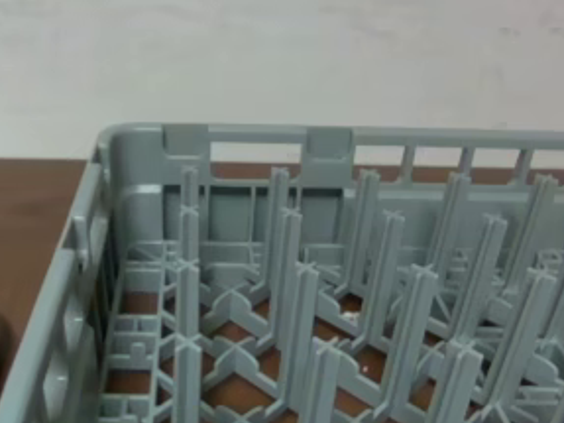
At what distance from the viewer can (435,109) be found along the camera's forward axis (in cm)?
61.8

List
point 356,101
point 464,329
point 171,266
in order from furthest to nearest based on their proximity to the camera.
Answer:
point 356,101
point 171,266
point 464,329

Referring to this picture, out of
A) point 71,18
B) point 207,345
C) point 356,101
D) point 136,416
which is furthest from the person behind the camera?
point 356,101

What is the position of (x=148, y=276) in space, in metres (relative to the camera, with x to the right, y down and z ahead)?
(-0.088, 0.043, 0.410)

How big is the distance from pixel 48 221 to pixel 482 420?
0.34 m

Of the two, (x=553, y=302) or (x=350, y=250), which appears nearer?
(x=553, y=302)

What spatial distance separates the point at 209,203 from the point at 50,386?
21.7cm

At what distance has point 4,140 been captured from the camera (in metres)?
0.58

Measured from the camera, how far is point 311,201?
0.44m

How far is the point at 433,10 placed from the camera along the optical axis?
0.58 metres

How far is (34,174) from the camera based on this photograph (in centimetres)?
56.4

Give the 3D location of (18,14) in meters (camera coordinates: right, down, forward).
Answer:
(-0.227, -0.170, 0.534)

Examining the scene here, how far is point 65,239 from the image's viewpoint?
0.907 feet

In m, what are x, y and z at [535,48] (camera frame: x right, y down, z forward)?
(0.218, -0.141, 0.605)

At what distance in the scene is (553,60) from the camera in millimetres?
611

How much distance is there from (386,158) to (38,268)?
1.136ft

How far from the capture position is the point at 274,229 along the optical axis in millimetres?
407

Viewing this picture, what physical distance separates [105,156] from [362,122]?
307mm

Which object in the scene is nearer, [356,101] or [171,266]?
[171,266]

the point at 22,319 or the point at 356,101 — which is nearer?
the point at 22,319

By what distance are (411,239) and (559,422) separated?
0.20m

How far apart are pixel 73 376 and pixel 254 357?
125 mm

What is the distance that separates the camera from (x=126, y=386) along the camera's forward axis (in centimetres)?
32.6
